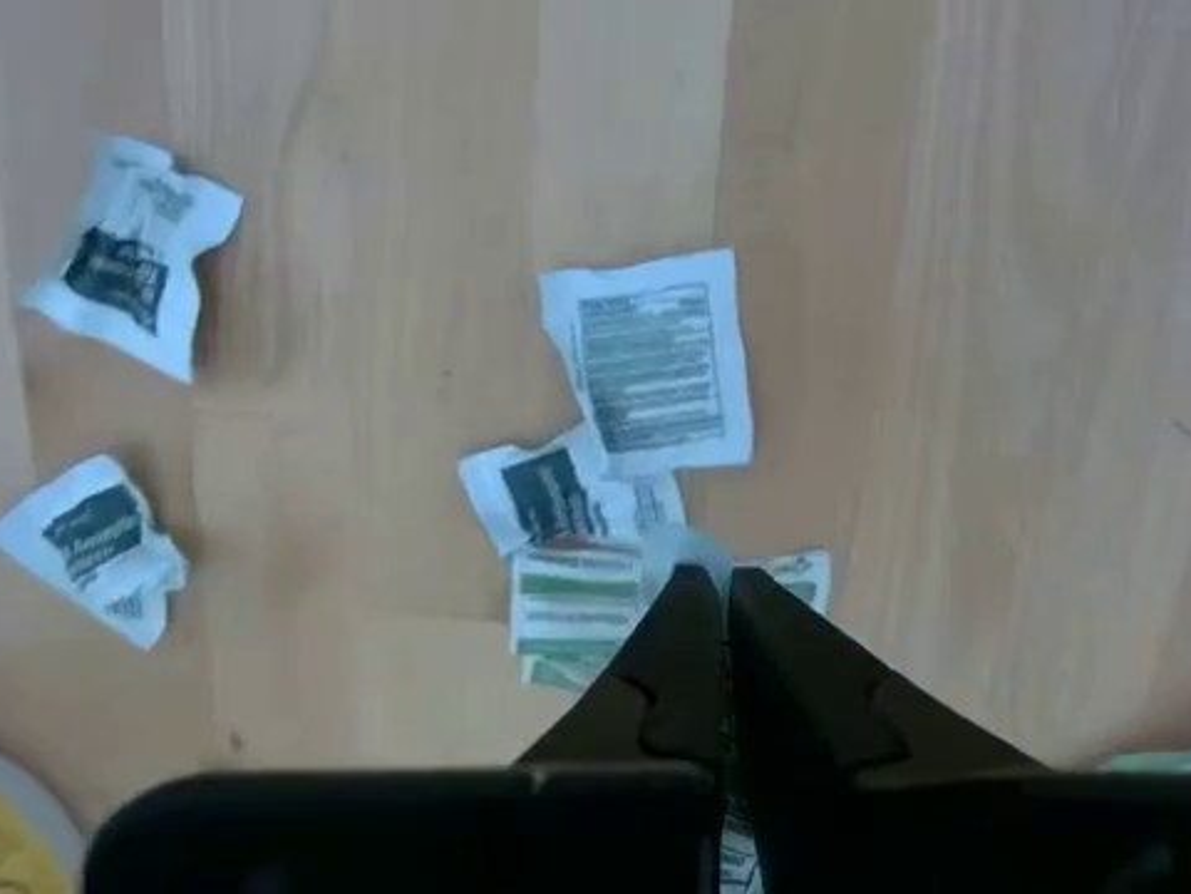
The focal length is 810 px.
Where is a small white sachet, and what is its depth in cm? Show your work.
Pixel: (120, 294)
Edge pixels: (106, 341), (189, 173)
Size in pixels = sqrt((189 - 106)^2 + (341 - 173)^2) = 187 px
Physical size ≈ 4.9 cm
Distance from the camera = focal length * physical size / size in pixels = 810 * 4.9 / 187 = 21.2 cm
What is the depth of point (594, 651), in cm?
22.8
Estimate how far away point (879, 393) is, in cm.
21.1
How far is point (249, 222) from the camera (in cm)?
20.5
